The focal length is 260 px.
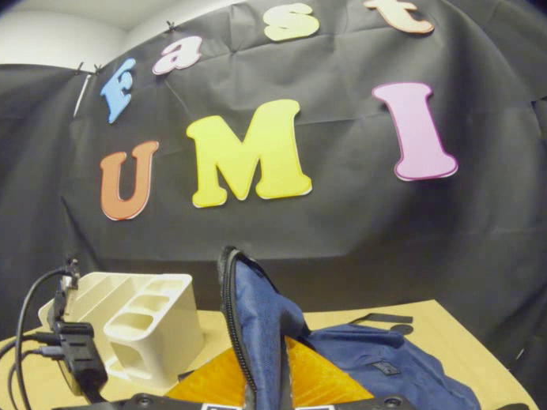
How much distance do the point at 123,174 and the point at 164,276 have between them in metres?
0.569

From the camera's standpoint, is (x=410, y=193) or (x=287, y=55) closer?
(x=410, y=193)

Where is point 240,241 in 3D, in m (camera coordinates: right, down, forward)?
(-0.086, 0.107, 0.675)

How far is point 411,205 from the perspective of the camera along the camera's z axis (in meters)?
0.542

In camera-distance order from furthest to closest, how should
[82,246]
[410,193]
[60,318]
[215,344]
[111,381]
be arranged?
[82,246] > [410,193] > [215,344] > [111,381] > [60,318]

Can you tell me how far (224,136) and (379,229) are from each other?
0.507 m

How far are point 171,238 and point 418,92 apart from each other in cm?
83.4

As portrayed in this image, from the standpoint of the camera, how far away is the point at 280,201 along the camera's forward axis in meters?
0.657

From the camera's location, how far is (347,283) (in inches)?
23.60

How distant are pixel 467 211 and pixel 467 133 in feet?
0.721

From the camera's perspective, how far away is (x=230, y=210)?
2.301 feet

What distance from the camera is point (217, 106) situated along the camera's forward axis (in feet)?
2.444

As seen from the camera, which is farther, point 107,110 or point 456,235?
point 107,110

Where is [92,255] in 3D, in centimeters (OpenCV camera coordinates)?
(-70.6, 19.2, 81.3)

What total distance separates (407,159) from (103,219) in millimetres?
1009

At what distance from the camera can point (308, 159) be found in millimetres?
639

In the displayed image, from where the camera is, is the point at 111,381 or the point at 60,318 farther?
the point at 111,381

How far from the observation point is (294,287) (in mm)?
630

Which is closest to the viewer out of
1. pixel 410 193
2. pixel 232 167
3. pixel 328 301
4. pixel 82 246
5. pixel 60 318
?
pixel 60 318

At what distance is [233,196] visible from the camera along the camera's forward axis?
0.705m

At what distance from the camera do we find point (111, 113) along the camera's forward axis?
90.5cm

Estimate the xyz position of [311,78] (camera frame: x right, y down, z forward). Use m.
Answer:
(0.109, -0.415, 0.659)

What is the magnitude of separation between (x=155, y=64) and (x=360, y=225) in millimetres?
1047
